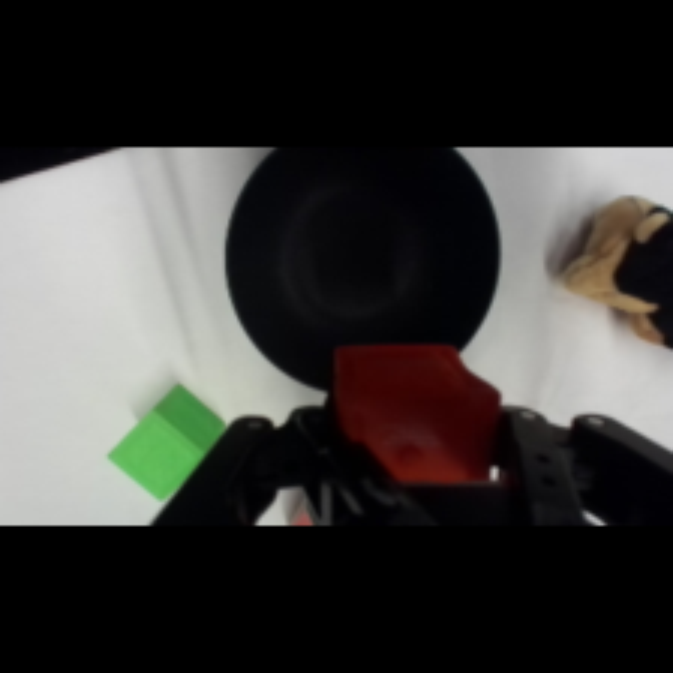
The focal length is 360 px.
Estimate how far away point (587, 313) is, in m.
0.30
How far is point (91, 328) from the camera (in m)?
0.30
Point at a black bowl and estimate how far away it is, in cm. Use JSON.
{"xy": [328, 247], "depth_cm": 28.4}
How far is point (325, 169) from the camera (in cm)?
25.9
